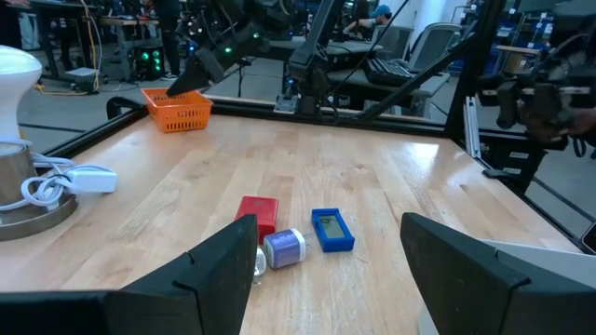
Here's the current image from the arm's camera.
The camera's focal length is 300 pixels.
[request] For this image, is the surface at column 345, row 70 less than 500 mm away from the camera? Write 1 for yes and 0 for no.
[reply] 0
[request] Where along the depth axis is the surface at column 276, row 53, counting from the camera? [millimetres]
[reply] roughly 1147 mm
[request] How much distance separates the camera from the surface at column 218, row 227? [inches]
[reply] roughly 14.0 in
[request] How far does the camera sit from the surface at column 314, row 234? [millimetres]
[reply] roughly 363 mm
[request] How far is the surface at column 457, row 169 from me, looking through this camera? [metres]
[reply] roughly 0.583 m
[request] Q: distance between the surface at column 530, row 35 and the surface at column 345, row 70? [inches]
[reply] roughly 184.9 in
